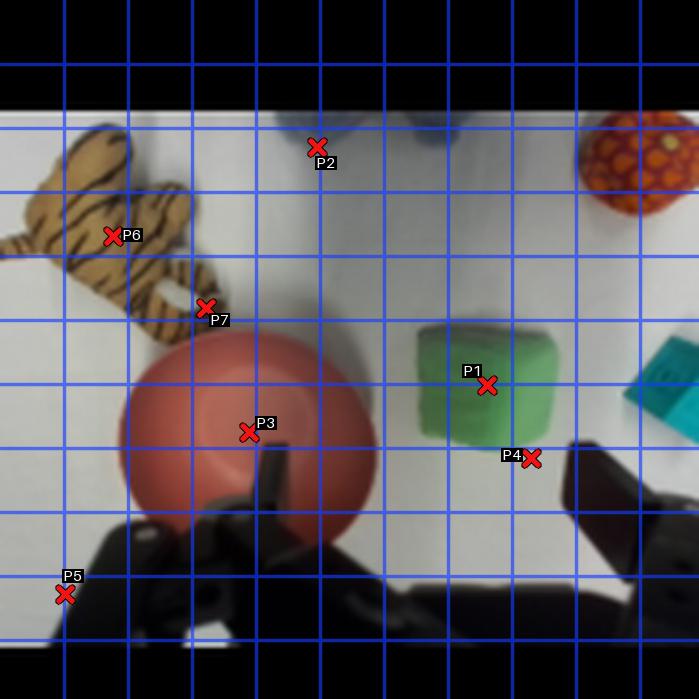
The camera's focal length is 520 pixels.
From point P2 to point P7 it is 5.2 inches.
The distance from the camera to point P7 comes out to 13.3 inches.
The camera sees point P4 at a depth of 15.8 inches.
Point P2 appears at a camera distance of 13.9 inches.
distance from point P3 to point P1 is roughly 7.1 inches
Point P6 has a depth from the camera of 11.8 inches.
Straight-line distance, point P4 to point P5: 16.0 inches.
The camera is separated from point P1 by 13.6 inches.
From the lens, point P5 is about 16.7 inches away.
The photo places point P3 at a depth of 15.5 inches.
